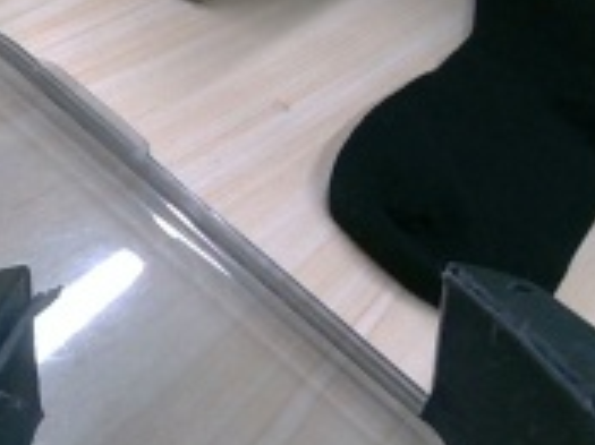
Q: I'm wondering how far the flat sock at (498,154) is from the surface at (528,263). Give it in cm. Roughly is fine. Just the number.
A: 5
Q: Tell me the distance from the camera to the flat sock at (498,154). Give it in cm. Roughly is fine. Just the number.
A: 27
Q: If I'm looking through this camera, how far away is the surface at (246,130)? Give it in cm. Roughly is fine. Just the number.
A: 23
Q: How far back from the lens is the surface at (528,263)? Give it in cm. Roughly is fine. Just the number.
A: 24
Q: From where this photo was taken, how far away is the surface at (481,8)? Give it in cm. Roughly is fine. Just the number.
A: 35
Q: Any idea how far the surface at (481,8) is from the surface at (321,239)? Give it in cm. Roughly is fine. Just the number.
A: 18
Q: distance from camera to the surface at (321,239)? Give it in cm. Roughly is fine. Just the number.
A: 21
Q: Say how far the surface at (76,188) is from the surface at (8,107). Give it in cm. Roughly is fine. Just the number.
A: 3
